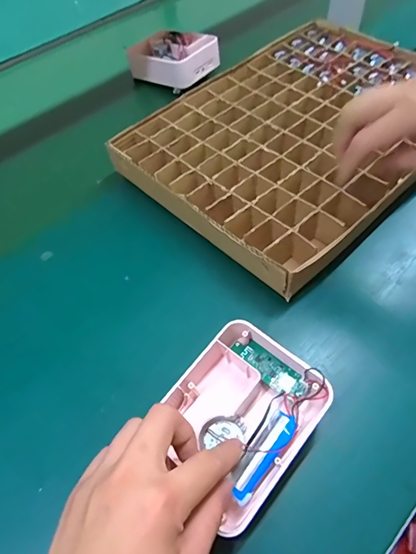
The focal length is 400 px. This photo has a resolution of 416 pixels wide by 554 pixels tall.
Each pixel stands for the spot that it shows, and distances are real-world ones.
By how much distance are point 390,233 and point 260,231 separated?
0.142 m

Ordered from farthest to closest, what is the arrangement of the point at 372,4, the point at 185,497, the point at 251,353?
the point at 372,4
the point at 251,353
the point at 185,497

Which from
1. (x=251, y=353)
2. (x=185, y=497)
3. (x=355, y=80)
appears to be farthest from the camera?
(x=355, y=80)

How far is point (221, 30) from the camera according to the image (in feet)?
3.296

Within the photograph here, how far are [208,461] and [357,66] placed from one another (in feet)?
1.792

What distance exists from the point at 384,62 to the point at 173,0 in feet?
1.666

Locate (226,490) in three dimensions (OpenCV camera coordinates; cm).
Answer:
(1.2, 13.8, 25.8)

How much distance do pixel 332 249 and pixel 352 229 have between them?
0.080ft

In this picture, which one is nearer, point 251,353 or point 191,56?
point 251,353

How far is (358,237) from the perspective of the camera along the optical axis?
36.0 cm

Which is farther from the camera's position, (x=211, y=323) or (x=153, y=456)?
(x=211, y=323)

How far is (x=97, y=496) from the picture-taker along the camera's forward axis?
8.35 inches

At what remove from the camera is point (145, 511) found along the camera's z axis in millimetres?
196

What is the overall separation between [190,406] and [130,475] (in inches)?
4.71

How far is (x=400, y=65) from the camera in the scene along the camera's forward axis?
0.542m

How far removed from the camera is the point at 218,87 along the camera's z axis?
556 mm

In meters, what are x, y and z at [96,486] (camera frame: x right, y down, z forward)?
(-0.061, 0.115, 0.218)

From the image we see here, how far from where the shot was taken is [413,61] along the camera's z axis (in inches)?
21.49

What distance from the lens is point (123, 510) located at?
0.198 m

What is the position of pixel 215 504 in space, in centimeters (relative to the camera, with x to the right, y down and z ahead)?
(0.5, 14.0, 24.5)

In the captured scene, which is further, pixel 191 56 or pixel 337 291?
pixel 191 56

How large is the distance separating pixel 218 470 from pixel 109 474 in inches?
2.42

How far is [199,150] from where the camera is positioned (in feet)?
1.540
